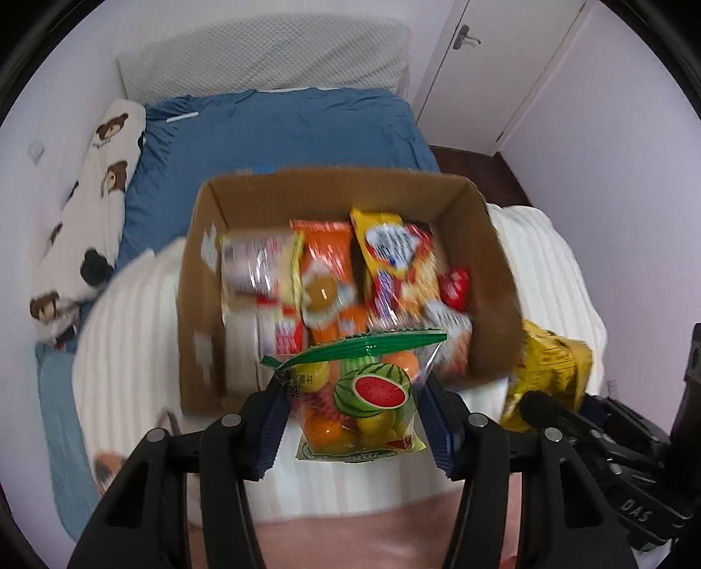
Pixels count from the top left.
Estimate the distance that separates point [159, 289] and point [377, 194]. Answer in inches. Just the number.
12.7
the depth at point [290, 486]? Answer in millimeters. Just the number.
274
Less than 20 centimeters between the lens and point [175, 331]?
No
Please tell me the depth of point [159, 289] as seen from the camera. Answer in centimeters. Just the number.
31.1
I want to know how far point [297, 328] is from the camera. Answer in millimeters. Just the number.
302
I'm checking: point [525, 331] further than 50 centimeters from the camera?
No
